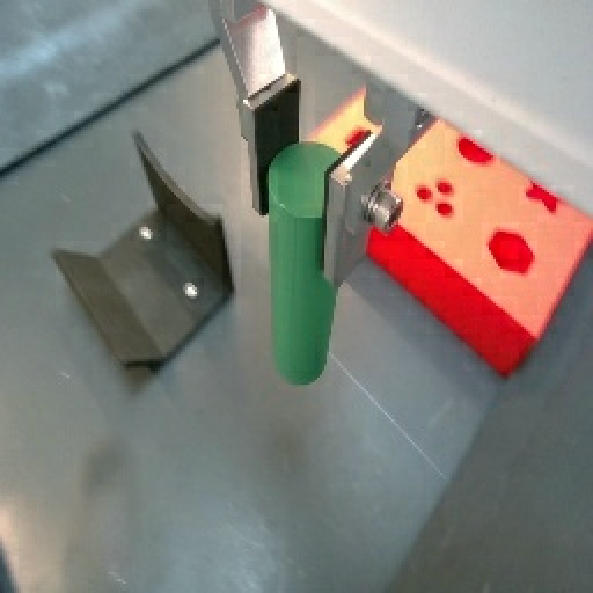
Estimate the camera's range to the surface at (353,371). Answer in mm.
298
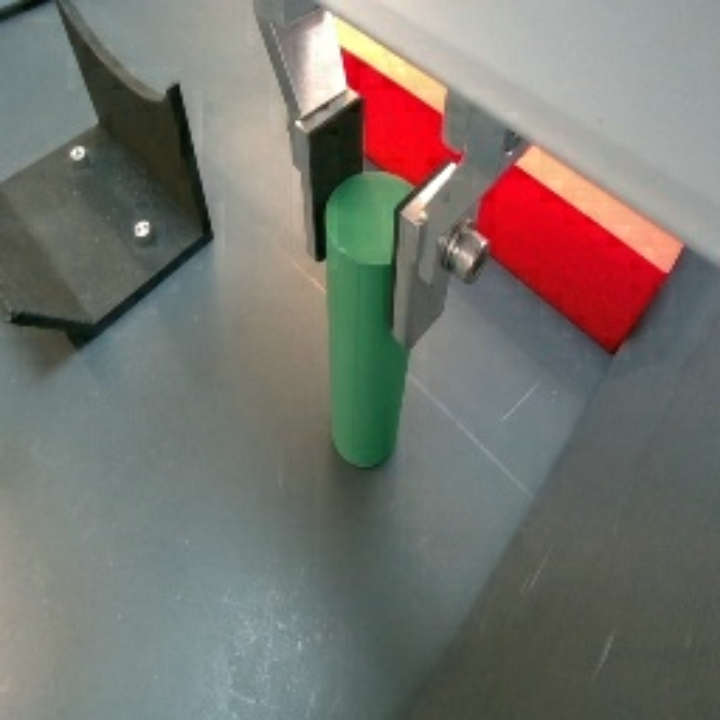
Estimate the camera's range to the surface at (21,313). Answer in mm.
197
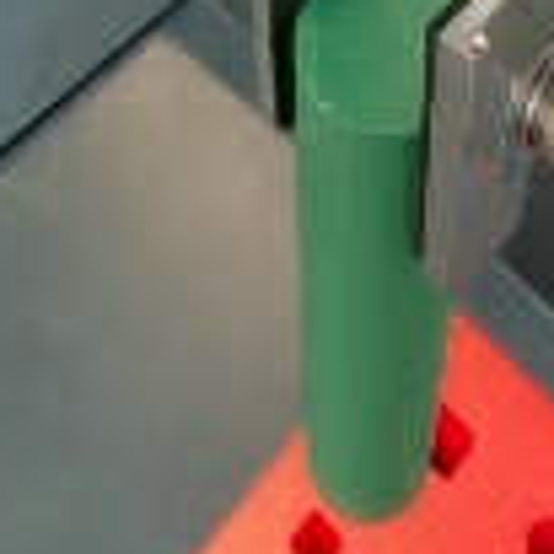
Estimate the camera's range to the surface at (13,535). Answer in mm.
436
